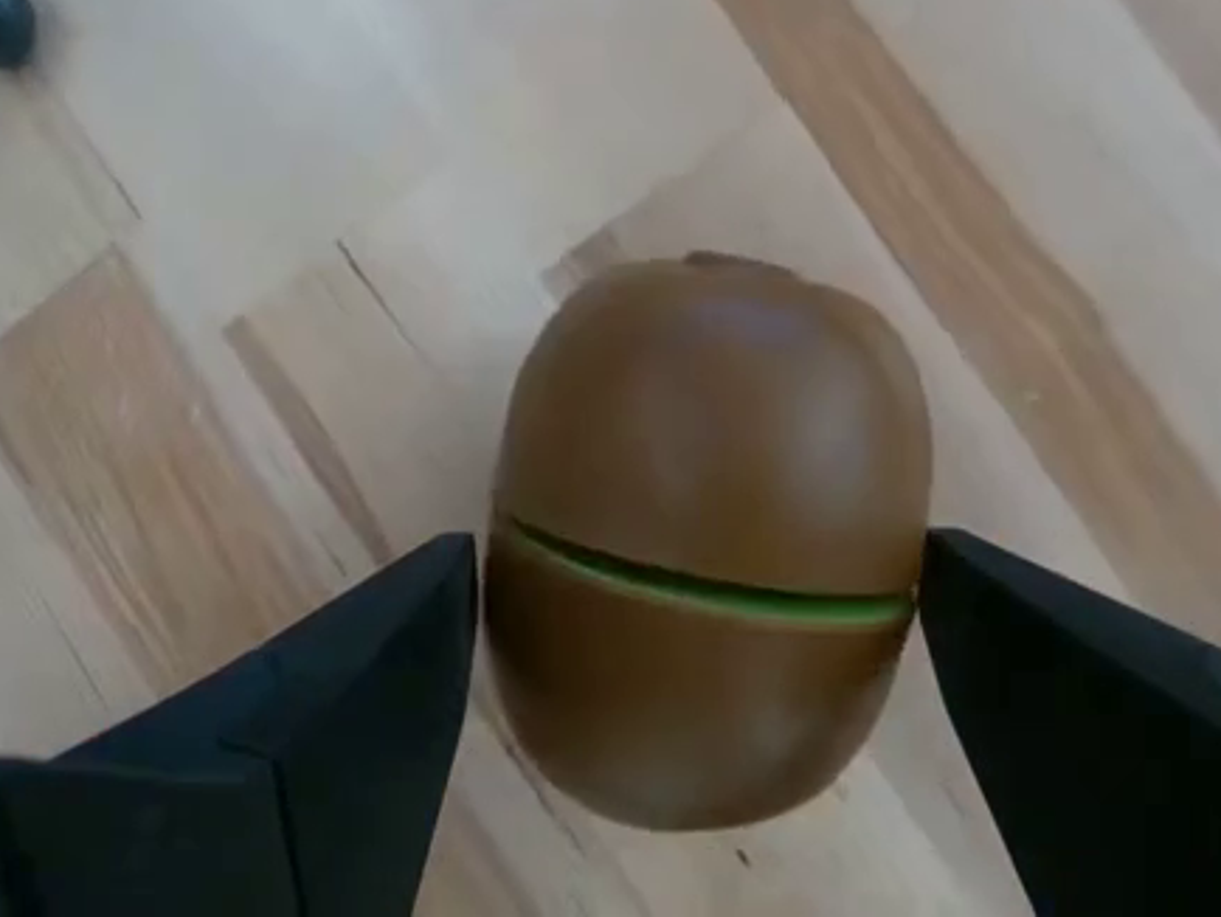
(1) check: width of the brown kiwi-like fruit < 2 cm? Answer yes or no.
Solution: No
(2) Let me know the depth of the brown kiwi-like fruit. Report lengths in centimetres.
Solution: 9.1 cm
